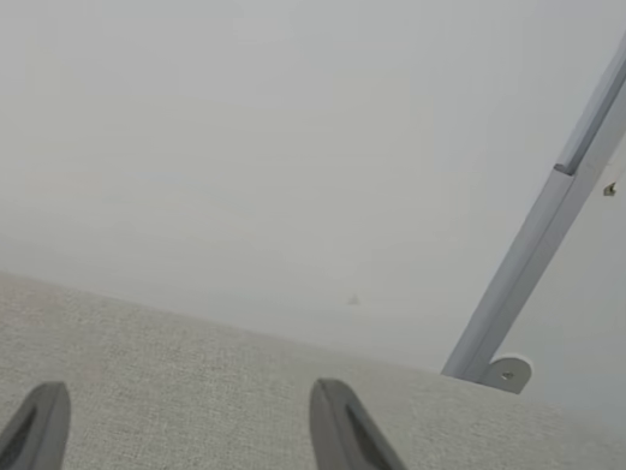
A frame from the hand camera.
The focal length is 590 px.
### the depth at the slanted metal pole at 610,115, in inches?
21.3 in

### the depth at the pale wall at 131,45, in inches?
17.7 in

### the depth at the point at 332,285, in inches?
21.9 in

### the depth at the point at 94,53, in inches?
17.7 in

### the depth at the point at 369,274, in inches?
21.7 in

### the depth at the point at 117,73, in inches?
18.0 in

